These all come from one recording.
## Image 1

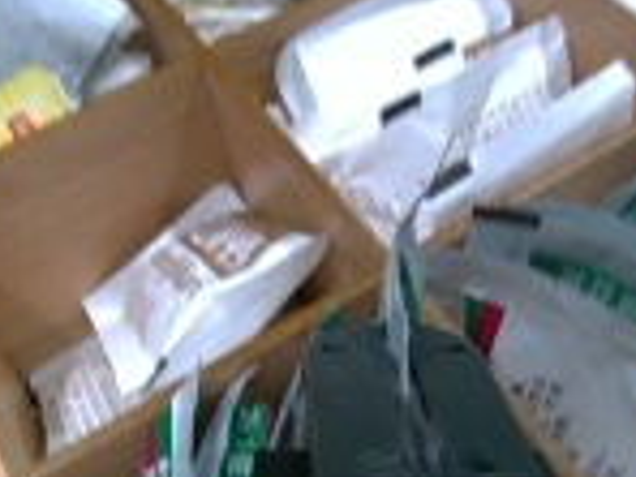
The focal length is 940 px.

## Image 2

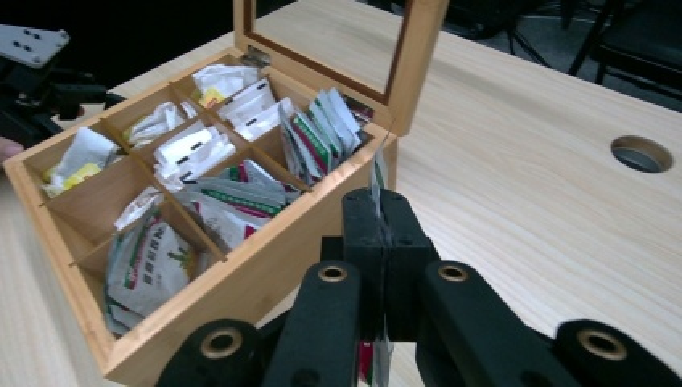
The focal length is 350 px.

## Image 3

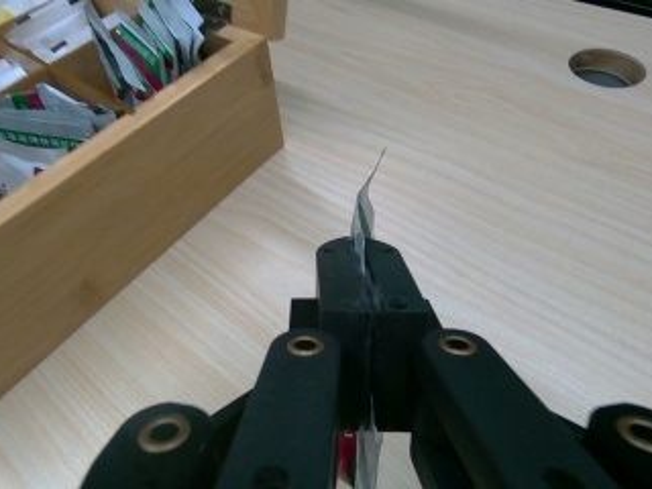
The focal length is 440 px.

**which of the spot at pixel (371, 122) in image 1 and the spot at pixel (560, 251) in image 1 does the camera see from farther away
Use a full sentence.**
Checking the spot at pixel (371, 122) in image 1 against the spot at pixel (560, 251) in image 1, the farther from the camera turns out to be the spot at pixel (371, 122) in image 1.

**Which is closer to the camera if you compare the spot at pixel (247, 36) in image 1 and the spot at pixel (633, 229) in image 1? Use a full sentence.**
Out of the spot at pixel (247, 36) in image 1 and the spot at pixel (633, 229) in image 1, closest to the camera is the spot at pixel (633, 229) in image 1.

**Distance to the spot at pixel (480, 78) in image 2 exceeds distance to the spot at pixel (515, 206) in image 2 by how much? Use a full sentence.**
Seen from the camera, the spot at pixel (480, 78) in image 2 lies further off than the spot at pixel (515, 206) in image 2 by about 12.5 cm.

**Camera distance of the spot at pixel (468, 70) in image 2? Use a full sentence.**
The spot at pixel (468, 70) in image 2 appears at a camera distance of 44.1 cm.

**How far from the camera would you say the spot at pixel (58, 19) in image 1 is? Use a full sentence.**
Relative to the camera, the spot at pixel (58, 19) in image 1 sits at a depth of 21.2 cm.

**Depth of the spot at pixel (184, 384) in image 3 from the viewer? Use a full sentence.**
Measured from the camera, the spot at pixel (184, 384) in image 3 is 19.7 cm away.

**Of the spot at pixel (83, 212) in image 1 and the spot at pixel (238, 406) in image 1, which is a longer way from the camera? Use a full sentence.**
Between the spot at pixel (83, 212) in image 1 and the spot at pixel (238, 406) in image 1, the more distant from the lens is the spot at pixel (83, 212) in image 1.

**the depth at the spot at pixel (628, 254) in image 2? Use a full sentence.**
The spot at pixel (628, 254) in image 2 is at a depth of 26.8 cm.

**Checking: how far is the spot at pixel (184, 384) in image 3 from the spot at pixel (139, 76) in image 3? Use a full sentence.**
Going straight from the spot at pixel (184, 384) in image 3 to the spot at pixel (139, 76) in image 3 covers 14.4 cm.

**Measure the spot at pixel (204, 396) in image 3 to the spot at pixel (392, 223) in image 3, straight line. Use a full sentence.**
Measured in 3D, the distance from the spot at pixel (204, 396) in image 3 to the spot at pixel (392, 223) in image 3 is 13.1 cm.

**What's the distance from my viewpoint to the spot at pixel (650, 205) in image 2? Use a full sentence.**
The camera depth at the spot at pixel (650, 205) in image 2 is 29.4 cm.

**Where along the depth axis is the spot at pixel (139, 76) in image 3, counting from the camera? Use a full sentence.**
The distance between the camera and the spot at pixel (139, 76) in image 3 comes out to 20.5 cm.

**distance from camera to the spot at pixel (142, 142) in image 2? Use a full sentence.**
Looking through the camera, the spot at pixel (142, 142) in image 2 is about 31.9 cm away.

